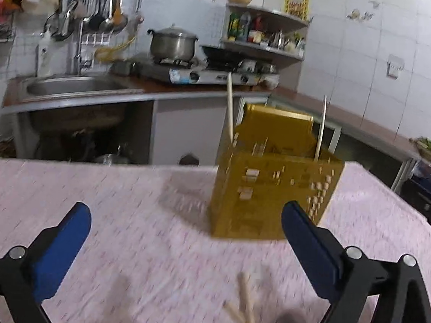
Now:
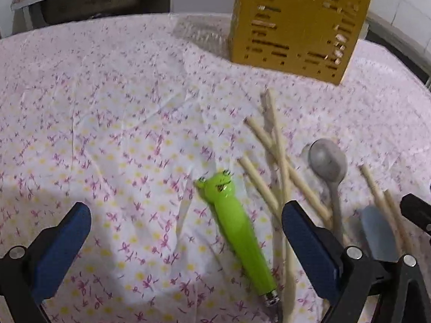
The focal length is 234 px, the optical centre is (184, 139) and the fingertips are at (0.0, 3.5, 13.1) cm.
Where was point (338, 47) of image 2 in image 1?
[312, 207]
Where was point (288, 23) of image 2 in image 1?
[265, 205]
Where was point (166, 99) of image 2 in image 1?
[158, 288]
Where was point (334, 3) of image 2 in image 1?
[309, 180]
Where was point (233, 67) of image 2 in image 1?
[214, 245]
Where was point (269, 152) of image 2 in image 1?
out of view
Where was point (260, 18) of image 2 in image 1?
[241, 205]
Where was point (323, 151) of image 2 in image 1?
[287, 320]
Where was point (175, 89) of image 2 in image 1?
[165, 277]
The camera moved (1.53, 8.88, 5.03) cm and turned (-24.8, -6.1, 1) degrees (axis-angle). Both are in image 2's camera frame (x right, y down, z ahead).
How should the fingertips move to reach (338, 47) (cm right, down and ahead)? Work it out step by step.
Match in image 1: (312, 207)
Lens distortion: too large to triangulate
Depth ≈ 21.7 cm
Right of the camera ≈ 18.3 cm
Down from the camera ≈ -11.0 cm
From the fingertips = (right, down, depth) - fingertips = (18.3, -11.0, 21.7) - (0.0, 3.5, 13.1) = (18.3, -14.5, 8.6) cm
Between the fingers? no
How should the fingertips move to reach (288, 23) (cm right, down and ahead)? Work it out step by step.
Match in image 1: (265, 205)
Lens distortion: too large to triangulate
Depth ≈ 21.2 cm
Right of the camera ≈ 11.3 cm
Down from the camera ≈ -12.6 cm
From the fingertips = (right, down, depth) - fingertips = (11.3, -12.6, 21.2) - (0.0, 3.5, 13.1) = (11.3, -16.1, 8.1) cm
Between the fingers? no
